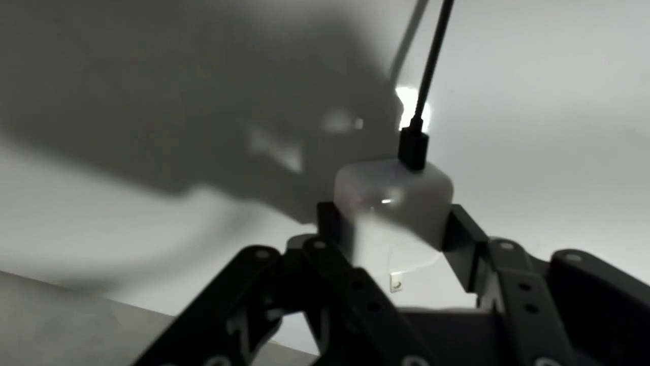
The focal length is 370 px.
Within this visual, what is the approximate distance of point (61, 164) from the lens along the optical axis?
0.465 ft

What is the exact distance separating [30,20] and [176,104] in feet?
0.157

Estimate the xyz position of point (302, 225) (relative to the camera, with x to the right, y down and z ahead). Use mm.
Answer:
(-12, 20, 182)

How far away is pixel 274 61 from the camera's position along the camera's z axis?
139 mm

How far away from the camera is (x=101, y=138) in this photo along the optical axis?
14.0cm

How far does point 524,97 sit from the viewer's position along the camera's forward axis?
0.172 metres

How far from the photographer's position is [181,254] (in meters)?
0.175

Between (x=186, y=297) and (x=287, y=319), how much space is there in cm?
6.0

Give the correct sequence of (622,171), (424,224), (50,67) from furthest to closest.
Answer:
(622,171) → (424,224) → (50,67)

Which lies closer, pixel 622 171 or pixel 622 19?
pixel 622 19

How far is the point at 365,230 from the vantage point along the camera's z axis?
0.474ft

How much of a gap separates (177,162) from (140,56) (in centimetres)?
4.2

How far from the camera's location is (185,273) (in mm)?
181

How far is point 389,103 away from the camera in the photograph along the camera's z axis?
0.518ft

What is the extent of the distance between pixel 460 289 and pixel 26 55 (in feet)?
0.789

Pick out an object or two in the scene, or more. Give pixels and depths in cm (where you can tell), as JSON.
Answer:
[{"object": "cable", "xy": [434, 61]}, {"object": "white block", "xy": [396, 203], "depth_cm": 14.3}]

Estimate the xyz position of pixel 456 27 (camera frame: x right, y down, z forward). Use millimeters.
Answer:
(51, -62, 147)

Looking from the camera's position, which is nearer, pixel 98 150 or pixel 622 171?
pixel 98 150
